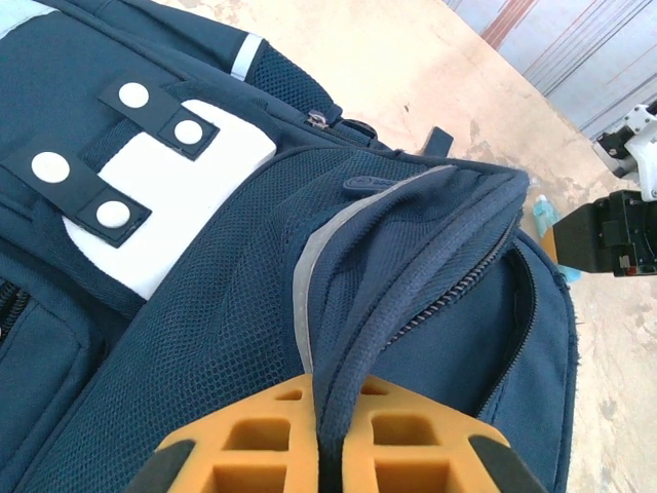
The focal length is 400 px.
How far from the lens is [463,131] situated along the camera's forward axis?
443 millimetres

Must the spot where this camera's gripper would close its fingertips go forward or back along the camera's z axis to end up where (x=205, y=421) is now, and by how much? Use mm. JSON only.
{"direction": "back", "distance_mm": 23}

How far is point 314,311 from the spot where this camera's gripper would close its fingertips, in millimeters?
20

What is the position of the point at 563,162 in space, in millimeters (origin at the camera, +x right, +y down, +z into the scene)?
(289, -101, 484)

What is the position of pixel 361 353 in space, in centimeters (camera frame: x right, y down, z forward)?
(0.6, 1.8, 6.9)

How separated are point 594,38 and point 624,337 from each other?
37.5 centimetres

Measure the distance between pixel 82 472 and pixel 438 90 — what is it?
46.4cm

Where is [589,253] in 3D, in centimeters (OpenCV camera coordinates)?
(20.9, 0.5, 31.4)

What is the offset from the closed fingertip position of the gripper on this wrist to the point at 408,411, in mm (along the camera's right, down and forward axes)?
(13, -5, -22)

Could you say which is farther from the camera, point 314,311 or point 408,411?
point 314,311

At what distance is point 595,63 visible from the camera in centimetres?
52.1

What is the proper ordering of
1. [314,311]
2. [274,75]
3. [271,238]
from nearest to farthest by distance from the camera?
[314,311]
[271,238]
[274,75]

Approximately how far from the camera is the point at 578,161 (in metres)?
0.496

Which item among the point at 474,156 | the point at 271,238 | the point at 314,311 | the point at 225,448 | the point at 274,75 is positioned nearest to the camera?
the point at 225,448

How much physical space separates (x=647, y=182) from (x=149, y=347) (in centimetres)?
35.7

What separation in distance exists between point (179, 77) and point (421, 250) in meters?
0.196

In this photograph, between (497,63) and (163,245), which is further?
(497,63)

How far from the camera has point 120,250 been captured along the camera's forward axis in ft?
0.576

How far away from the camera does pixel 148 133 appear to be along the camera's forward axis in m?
0.194

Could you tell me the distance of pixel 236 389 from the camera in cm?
12.5

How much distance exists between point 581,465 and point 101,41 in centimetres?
44.0

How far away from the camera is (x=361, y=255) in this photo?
0.325ft

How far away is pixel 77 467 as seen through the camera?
0.126 meters

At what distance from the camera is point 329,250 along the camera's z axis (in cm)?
10.2

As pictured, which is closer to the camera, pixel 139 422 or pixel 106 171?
pixel 139 422

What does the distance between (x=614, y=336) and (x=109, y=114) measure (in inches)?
18.00

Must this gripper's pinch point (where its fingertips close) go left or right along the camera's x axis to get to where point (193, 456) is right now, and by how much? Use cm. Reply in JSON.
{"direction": "left", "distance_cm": 2.2}
